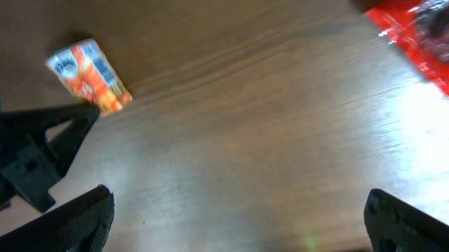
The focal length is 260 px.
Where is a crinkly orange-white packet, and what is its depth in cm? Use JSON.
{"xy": [81, 68], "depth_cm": 26.3}
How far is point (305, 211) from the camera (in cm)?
34.1
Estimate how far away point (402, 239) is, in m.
0.07
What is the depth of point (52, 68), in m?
0.26
